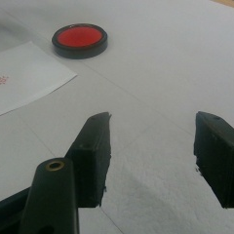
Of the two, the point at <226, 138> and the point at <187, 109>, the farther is the point at <187, 109>.
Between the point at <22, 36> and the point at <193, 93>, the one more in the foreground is the point at <193, 93>.
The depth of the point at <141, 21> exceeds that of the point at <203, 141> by 23.8 centimetres.
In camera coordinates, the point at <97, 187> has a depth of 7.6 centimetres.
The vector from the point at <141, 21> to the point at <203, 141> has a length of 28.6 centimetres.
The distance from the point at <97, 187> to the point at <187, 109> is 14.1 centimetres.
